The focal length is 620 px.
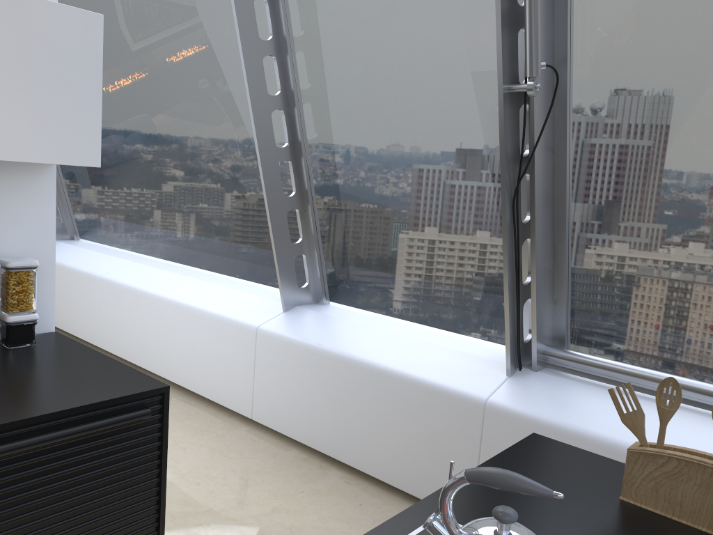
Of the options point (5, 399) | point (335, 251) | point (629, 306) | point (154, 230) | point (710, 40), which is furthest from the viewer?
point (154, 230)

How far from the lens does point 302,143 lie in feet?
12.0

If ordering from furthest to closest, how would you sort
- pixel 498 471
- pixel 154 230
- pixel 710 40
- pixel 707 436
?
pixel 154 230
pixel 707 436
pixel 710 40
pixel 498 471

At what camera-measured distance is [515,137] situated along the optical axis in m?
2.54

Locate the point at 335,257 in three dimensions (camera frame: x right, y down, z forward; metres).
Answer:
(-0.13, -0.06, 3.82)

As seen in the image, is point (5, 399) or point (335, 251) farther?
point (335, 251)

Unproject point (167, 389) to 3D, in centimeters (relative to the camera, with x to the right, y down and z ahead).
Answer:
(-60, 39, 195)

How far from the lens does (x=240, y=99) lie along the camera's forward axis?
3.90m

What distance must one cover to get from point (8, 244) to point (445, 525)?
1.97 metres

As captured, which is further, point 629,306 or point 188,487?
point 188,487

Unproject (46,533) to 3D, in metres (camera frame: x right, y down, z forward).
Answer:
(-0.87, 0.75, 1.73)

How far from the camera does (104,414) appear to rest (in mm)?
1815

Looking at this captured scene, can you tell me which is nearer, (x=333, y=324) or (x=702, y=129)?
(x=702, y=129)

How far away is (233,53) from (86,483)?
9.17 ft

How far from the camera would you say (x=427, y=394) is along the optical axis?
290 centimetres

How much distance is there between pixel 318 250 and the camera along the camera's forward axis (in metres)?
3.89

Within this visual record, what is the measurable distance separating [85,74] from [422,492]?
2.29 m

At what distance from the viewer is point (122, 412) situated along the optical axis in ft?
6.10

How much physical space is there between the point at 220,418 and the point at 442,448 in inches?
63.9

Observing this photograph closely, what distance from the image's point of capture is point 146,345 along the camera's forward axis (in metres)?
4.52

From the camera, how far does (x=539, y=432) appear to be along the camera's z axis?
2548 millimetres

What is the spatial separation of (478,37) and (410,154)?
2.24ft

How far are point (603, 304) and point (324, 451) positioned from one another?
5.40 ft
